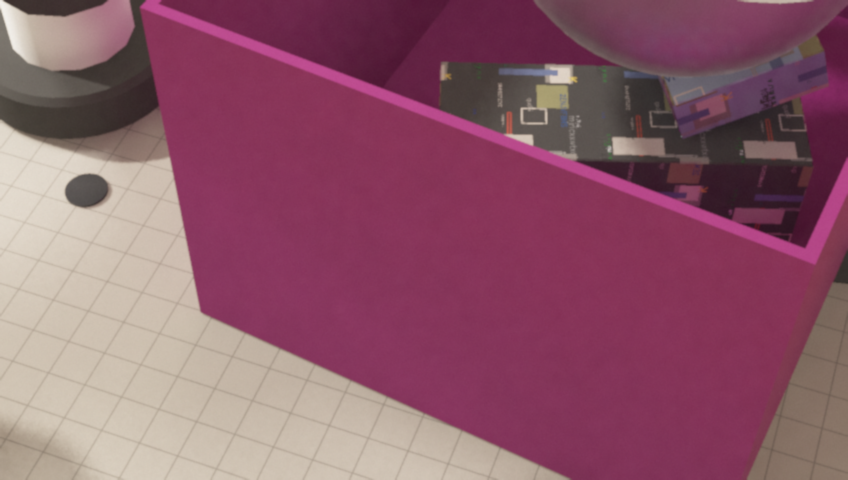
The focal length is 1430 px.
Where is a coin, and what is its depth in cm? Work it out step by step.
Pixel: (86, 190)
Endpoints: (65, 190), (107, 190)
Span in pixels = 107 − 65 = 42 px
Real span ≈ 2.5 cm
Distance from the camera = focal length × real span / span in pixels = 1430 × 2.5 / 42 = 85.1 cm
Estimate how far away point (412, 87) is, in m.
0.890
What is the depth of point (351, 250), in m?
0.667
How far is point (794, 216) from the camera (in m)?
0.790
